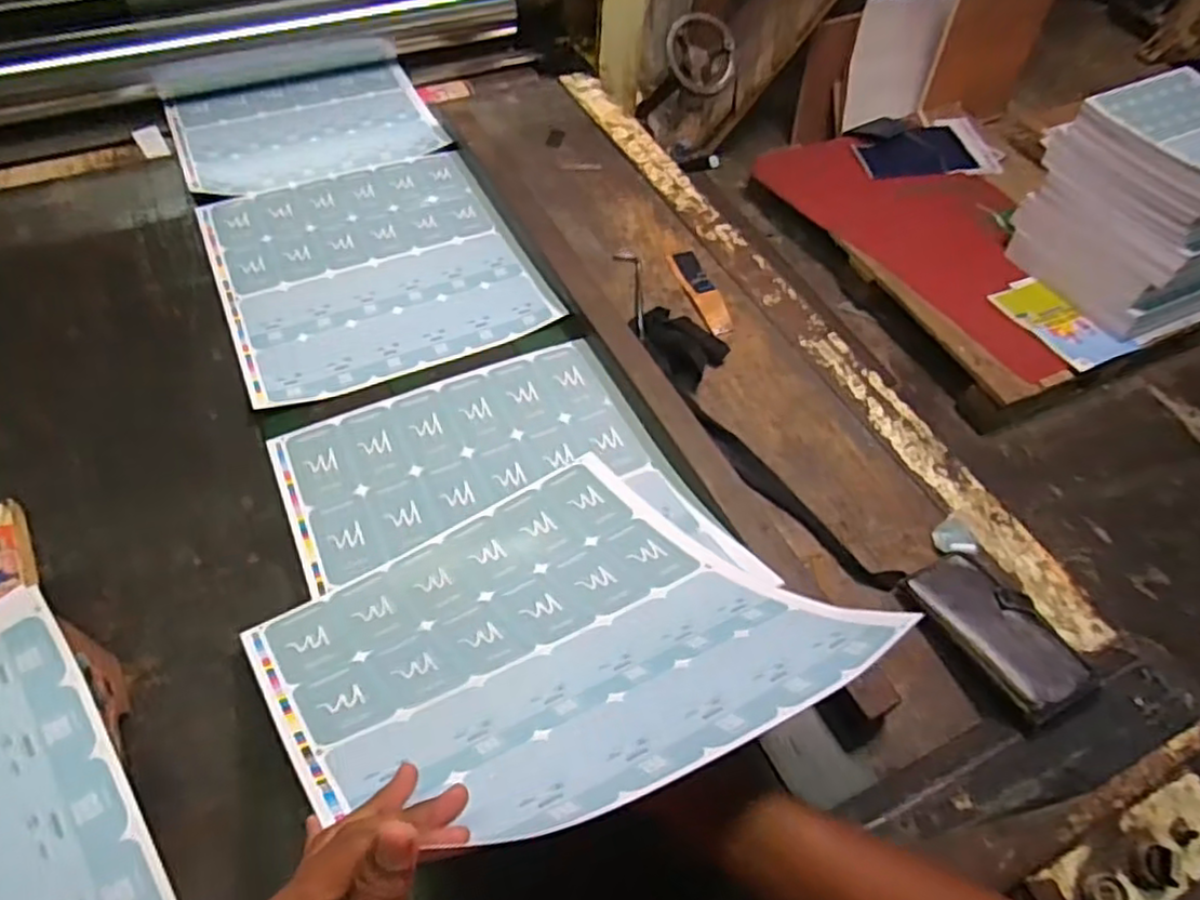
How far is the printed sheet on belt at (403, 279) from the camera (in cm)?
92.0
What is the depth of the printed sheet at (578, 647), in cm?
54.2
